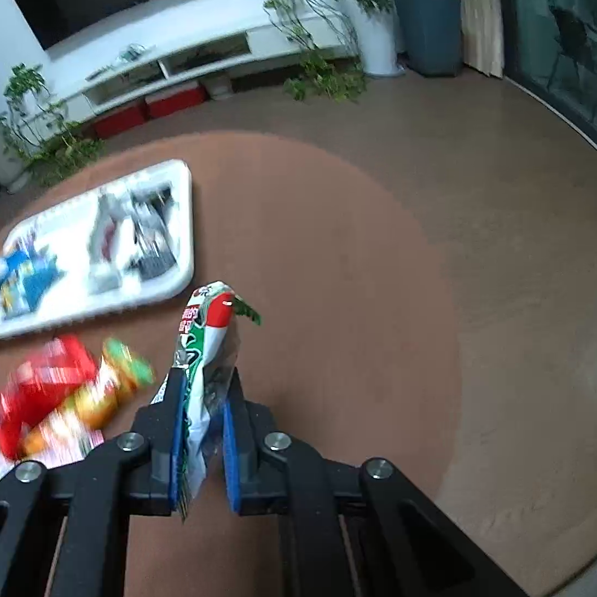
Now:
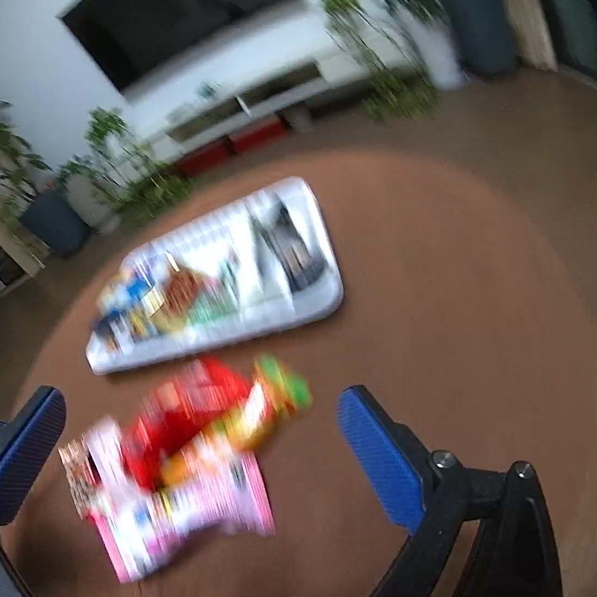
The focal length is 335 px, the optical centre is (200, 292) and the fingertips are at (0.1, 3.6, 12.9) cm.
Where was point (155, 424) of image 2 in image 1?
[13, 399]
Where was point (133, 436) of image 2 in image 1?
out of view
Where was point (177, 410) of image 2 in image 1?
[31, 387]
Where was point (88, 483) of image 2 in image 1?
out of view
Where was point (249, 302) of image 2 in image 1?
[102, 283]
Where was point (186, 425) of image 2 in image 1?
[43, 401]
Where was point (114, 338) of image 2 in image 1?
out of view
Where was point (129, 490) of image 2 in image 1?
out of view
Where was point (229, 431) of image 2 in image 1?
[77, 407]
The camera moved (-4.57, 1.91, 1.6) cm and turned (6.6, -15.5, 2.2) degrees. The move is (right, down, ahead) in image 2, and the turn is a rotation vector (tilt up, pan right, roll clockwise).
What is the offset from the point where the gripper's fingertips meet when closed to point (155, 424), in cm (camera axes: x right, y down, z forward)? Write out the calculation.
Match in image 1: (13, 399)
Lens distortion: too large to triangulate
Estimated depth ≈ 22.3 cm
Right of the camera ≈ -3.2 cm
Down from the camera ≈ 9.4 cm
Offset = (right, down, depth) - fingertips = (-3.2, 9.4, 22.3) - (0.1, 3.6, 12.9) = (-3.3, 5.8, 9.4) cm
Is that point where the fingertips would close? no
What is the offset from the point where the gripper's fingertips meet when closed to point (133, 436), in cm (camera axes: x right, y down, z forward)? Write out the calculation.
Match in image 1: out of view, so can't triangulate
Estimated depth ≈ 22.3 cm
Right of the camera ≈ -4.9 cm
Down from the camera ≈ 10.4 cm
Offset = (right, down, depth) - fingertips = (-4.9, 10.4, 22.3) - (0.1, 3.6, 12.9) = (-5.0, 6.8, 9.4) cm
Is that point where the fingertips would close? no
